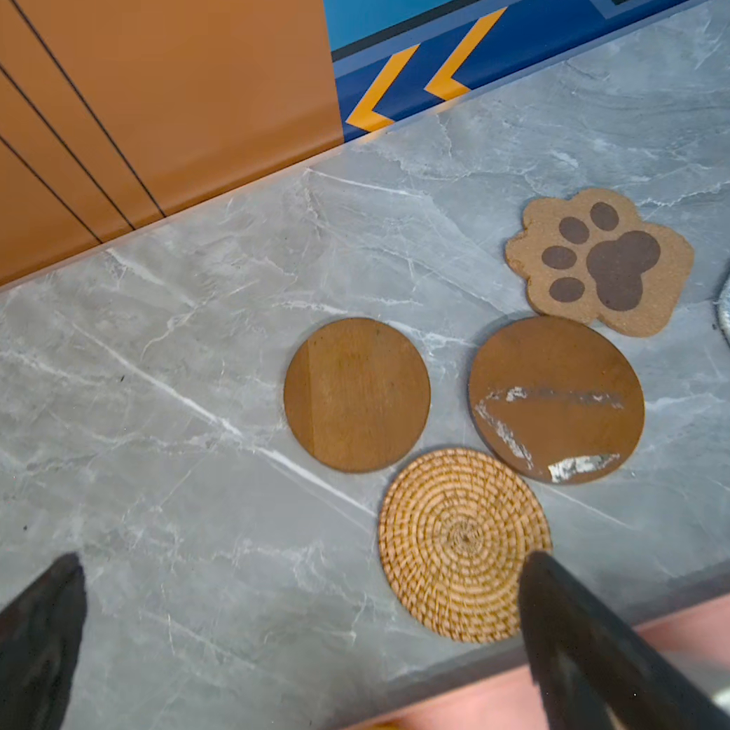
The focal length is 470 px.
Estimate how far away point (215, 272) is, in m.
0.432
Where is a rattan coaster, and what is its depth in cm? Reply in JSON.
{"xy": [462, 515], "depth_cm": 30.9}
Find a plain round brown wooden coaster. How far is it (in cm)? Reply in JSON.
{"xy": [354, 386], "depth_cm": 35.1}
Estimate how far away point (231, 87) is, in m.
0.406
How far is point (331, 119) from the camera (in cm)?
46.4
